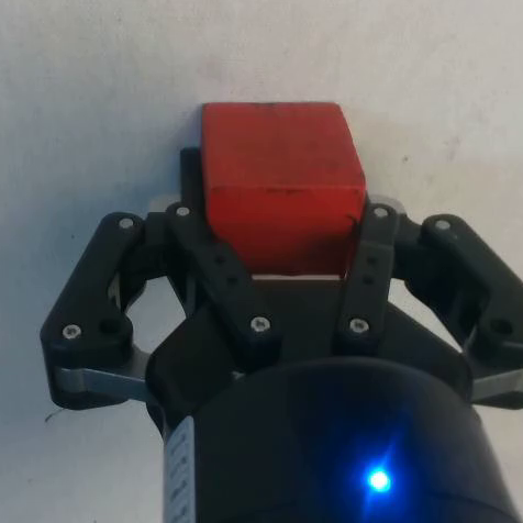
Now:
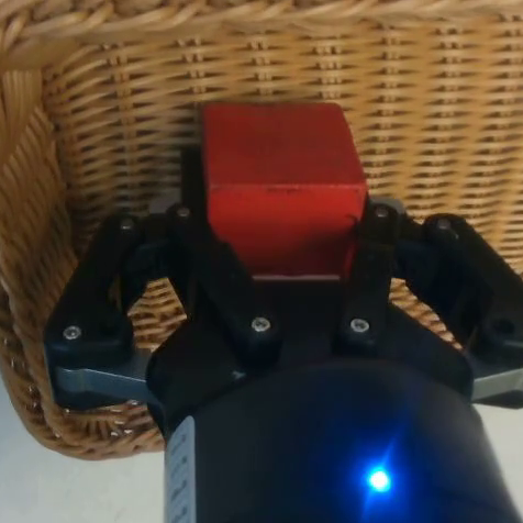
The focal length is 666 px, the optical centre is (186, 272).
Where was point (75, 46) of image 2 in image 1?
out of view
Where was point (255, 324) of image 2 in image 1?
moved
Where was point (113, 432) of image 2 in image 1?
out of view
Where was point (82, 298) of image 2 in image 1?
moved
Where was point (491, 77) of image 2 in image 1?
out of view
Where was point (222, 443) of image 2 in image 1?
on the gripper
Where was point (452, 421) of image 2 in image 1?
on the gripper
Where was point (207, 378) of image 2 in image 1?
moved
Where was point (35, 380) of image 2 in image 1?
out of view
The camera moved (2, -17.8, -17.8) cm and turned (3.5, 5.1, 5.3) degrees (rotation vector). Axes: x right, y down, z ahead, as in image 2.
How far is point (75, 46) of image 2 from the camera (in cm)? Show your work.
Match in image 1: out of view, so can't triangulate
Depth ≈ 22.2 cm
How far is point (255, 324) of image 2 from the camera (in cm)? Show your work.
Match in image 1: it moved, so can't triangulate
Depth ≈ 13.6 cm
